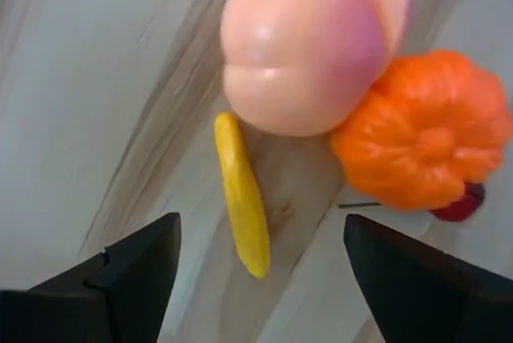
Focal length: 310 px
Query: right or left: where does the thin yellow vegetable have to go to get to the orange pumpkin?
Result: right
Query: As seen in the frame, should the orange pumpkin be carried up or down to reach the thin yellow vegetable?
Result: down
